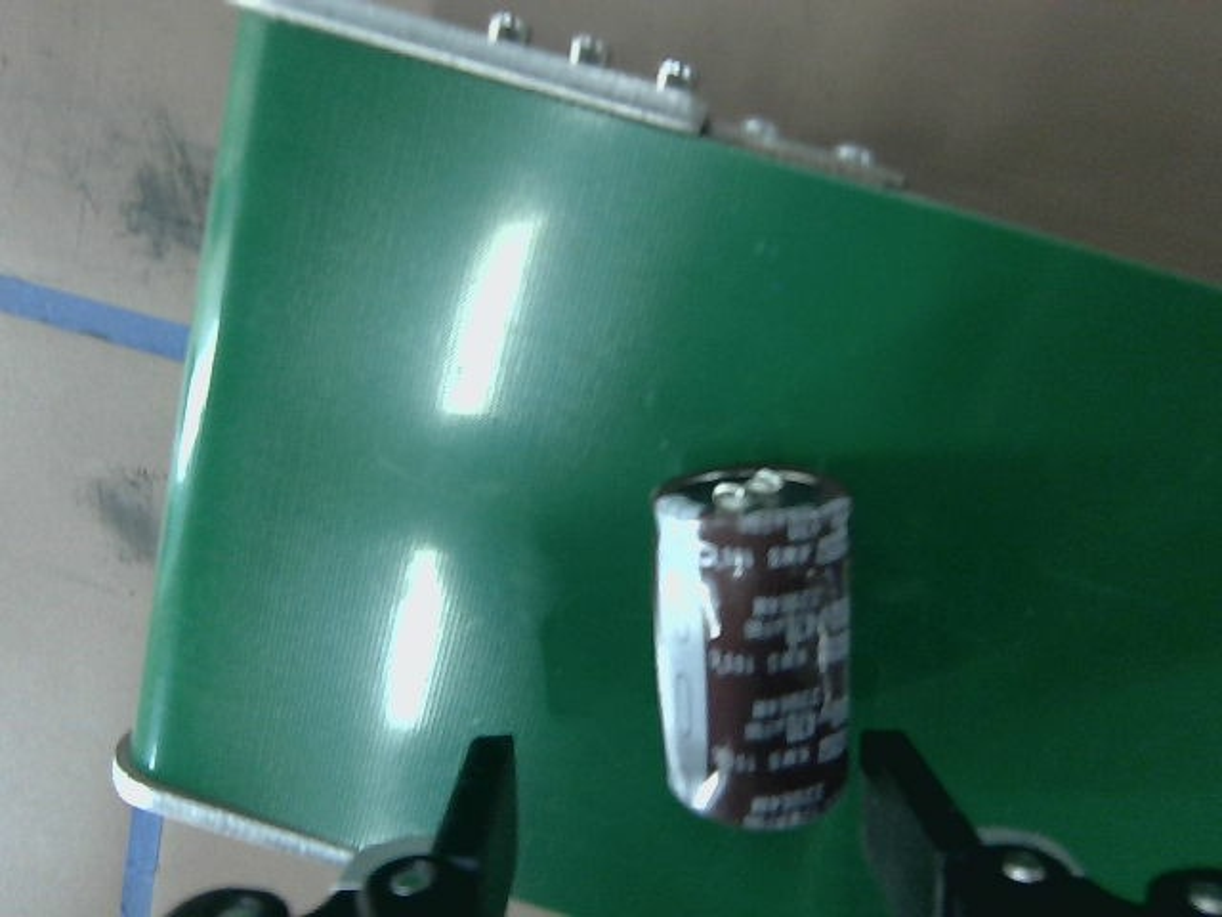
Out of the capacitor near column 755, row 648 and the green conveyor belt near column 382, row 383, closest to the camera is the capacitor.
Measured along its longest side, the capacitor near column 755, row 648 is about 5.5cm.
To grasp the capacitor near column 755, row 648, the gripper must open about 3.0cm.
